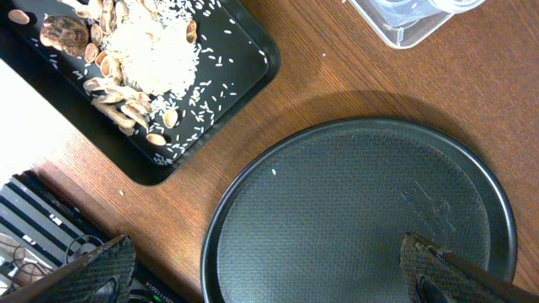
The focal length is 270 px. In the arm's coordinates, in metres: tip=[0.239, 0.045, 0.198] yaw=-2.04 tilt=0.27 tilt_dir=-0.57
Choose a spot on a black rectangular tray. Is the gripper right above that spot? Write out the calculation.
Black rectangular tray: at (245, 93)
Where the gripper would land: (264, 146)
Error right in the image ≈ -0.021 m
Error up in the image ≈ 0.057 m
Image right, in the arm's axes = (cos(yaw), sin(yaw)) = (cos(-2.04), sin(-2.04)) = (-0.452, -0.892)
Image up, in the arm's axes = (-sin(yaw), cos(yaw)) = (0.892, -0.452)
Move = error right × image right + error up × image up = -0.021 × (-0.452, -0.892) + 0.057 × (0.892, -0.452) = (0.060, -0.007) m
New position = tip + move = (0.239, 0.045) + (0.060, -0.007) = (0.299, 0.038) m
Length of the move = √(0.060² + (-0.007)²) = 0.060 m
Lined up (within 0.02 m)? 0.060 ≥ 0.02, so no
